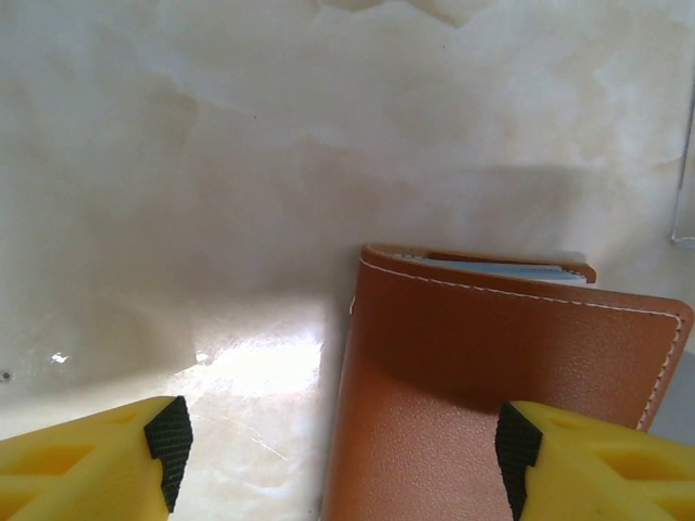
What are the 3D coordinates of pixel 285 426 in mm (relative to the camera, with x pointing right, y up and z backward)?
(-16, -46, -121)

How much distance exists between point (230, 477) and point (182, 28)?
115 mm

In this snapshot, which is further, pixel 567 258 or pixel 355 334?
pixel 567 258

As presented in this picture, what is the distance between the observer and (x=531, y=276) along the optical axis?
0.12 metres

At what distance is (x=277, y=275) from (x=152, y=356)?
3.7 centimetres

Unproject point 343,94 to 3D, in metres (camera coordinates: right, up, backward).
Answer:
(0.001, 0.039, -0.099)

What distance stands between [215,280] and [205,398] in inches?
1.30

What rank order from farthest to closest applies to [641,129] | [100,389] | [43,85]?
[641,129], [100,389], [43,85]

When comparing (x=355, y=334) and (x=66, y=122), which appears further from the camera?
(x=355, y=334)

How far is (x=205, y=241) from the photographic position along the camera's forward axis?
0.329 ft

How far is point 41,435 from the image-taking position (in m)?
0.07

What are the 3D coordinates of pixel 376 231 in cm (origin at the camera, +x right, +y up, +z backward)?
(0.9, 0.8, -11.1)

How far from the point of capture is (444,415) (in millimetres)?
103

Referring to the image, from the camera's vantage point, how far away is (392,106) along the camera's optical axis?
103 millimetres

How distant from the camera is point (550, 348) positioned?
0.316 feet

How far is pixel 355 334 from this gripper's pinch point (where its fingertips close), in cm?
2.1

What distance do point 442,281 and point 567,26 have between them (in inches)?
2.97

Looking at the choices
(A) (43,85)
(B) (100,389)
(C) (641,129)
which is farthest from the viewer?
(C) (641,129)

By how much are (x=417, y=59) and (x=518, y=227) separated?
0.182 feet

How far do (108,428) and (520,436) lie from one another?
0.08 meters

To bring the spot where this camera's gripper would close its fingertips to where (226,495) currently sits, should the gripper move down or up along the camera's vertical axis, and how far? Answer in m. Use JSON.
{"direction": "down", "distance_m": 0.033}

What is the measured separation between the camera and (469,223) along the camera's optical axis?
0.12 meters

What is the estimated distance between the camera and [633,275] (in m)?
0.14

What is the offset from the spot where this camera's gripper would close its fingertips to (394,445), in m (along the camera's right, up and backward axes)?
(0.013, -0.011, -0.014)

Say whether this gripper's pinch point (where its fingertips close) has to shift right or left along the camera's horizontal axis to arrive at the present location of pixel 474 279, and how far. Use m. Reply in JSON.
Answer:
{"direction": "right", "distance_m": 0.030}

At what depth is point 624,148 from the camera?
0.413ft

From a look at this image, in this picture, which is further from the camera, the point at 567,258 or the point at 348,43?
the point at 567,258
